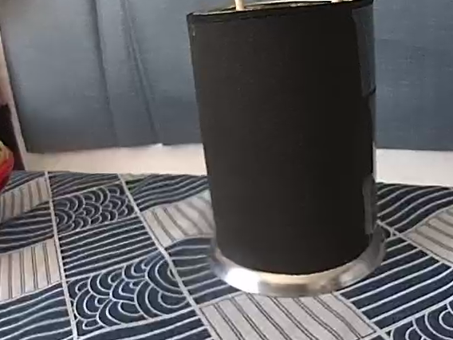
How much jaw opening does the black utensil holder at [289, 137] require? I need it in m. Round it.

0.10 meters.

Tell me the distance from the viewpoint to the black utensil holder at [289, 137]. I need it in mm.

249 millimeters.

